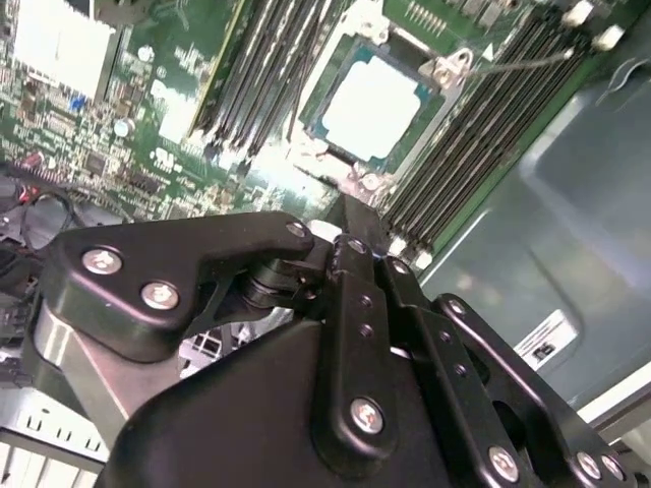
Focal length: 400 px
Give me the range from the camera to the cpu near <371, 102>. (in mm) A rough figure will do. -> 219 mm
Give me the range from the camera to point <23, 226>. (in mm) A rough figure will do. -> 262 mm
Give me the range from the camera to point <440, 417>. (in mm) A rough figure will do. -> 79 mm
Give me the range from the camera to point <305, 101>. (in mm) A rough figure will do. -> 226 mm
